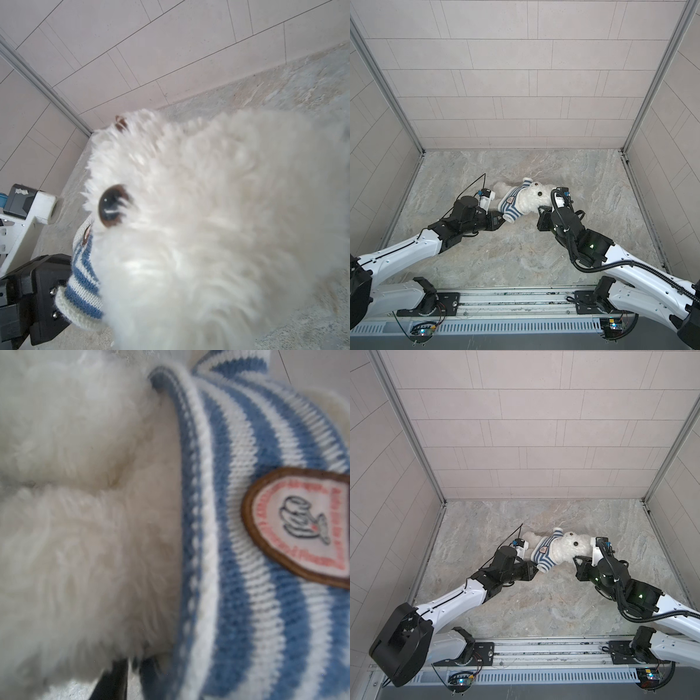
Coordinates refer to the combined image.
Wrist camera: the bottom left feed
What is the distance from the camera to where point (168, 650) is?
0.064 m

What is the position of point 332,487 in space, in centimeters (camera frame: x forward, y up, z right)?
(7.9, 1.2, 5.4)

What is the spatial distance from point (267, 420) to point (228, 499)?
0.034 m

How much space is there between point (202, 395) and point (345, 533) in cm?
6.8

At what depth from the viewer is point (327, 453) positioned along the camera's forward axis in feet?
0.247

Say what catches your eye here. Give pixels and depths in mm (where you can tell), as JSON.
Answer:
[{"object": "striped shirt", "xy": [253, 623]}, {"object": "teddy bear", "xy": [11, 537]}, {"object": "badge", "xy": [307, 526], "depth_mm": 73}]

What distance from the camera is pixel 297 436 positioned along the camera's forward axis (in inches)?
3.04

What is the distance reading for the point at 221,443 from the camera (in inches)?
2.70

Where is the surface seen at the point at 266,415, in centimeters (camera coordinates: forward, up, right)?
(7.9, 3.6, 3.2)

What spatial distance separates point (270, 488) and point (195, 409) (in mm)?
35

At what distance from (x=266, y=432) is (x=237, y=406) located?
0.045 feet

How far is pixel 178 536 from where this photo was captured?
0.225ft

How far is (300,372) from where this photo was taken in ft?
1.961

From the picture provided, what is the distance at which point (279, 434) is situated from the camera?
0.076 m

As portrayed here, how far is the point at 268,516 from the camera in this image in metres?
0.066
